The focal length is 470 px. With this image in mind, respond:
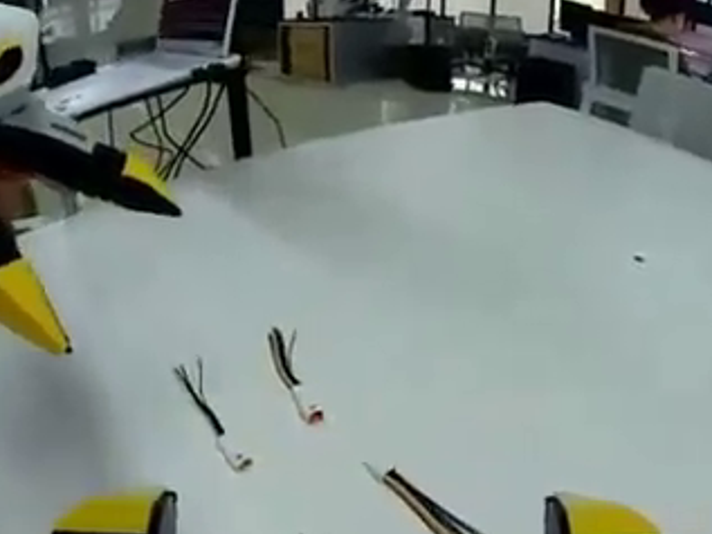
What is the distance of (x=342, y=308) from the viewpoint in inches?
14.55

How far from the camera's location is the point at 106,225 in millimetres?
506

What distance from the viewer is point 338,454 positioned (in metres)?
0.25

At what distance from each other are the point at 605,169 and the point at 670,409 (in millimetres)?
519

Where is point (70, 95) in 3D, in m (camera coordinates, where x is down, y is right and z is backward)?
(-0.246, -0.393, -0.545)

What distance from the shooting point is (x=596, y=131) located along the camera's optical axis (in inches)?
35.37

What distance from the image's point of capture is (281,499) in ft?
0.74

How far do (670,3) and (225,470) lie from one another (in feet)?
12.18

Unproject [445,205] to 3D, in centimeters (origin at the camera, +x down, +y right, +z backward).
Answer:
(-7.1, 10.3, -53.5)

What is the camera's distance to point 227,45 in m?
0.56

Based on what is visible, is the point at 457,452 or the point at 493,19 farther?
the point at 493,19

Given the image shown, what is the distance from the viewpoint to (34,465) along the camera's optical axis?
8.92 inches

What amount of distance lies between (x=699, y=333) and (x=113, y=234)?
602 mm

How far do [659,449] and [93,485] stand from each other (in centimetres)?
34.6

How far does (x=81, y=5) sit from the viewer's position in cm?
412.7

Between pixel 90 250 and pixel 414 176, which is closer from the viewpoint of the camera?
pixel 90 250

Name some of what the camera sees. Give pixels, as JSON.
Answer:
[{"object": "cables", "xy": [198, 398]}]

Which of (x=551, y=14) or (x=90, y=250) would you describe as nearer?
(x=90, y=250)
